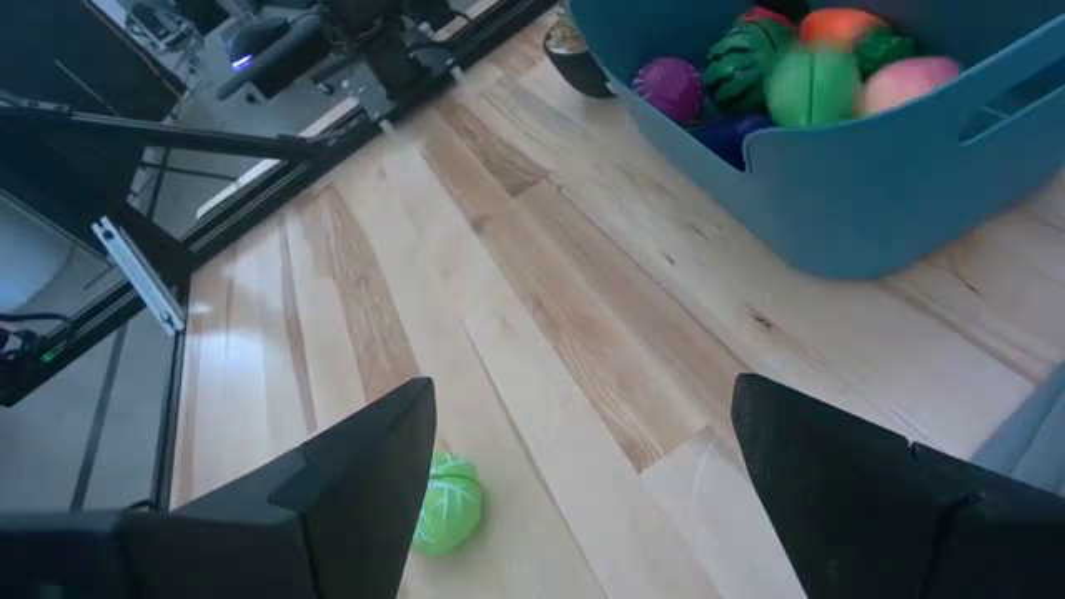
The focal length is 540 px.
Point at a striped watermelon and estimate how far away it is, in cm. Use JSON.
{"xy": [741, 57], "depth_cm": 34.6}
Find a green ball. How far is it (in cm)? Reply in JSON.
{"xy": [450, 518], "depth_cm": 26.6}
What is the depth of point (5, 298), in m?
3.166
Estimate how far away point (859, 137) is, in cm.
19.4
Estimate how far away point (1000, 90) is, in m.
0.187
